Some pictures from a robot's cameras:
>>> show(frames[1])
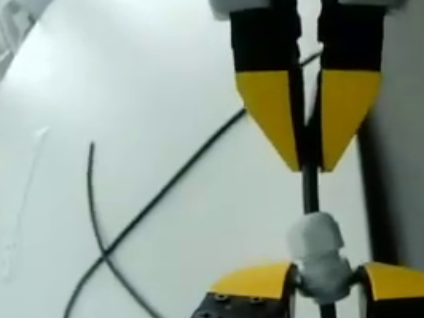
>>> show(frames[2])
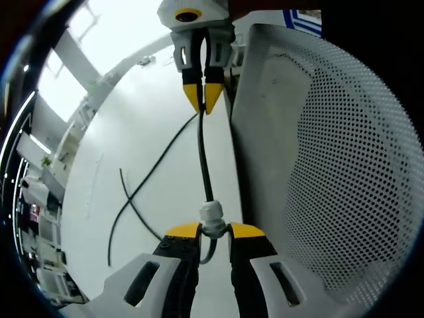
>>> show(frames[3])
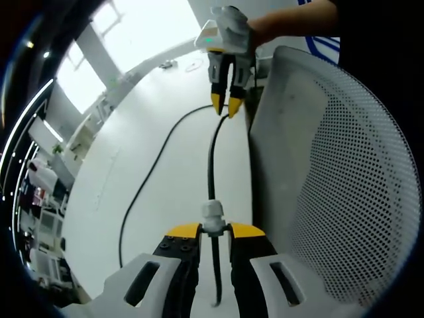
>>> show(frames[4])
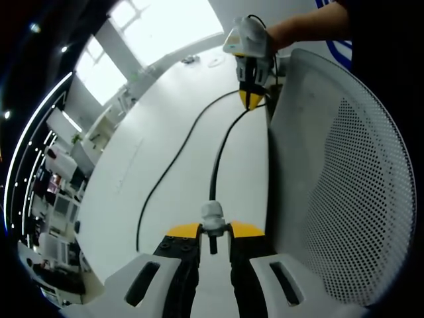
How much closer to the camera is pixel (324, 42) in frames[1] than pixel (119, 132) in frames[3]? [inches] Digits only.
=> 21.6
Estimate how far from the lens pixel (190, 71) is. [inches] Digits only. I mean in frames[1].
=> 17.5
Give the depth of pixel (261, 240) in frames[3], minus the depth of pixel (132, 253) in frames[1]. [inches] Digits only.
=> -11.3
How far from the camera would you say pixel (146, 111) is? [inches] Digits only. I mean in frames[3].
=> 25.8
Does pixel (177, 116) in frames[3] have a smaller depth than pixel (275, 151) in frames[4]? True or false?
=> false
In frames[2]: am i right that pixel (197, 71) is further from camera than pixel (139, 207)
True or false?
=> false
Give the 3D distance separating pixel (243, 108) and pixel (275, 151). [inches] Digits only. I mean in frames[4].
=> 8.5
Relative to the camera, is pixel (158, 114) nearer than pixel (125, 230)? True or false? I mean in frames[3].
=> false
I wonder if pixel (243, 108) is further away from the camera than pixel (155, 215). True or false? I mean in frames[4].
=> true
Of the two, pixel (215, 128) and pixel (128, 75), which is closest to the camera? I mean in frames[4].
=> pixel (215, 128)
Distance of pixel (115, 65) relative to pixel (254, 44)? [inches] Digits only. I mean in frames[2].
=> 99.2
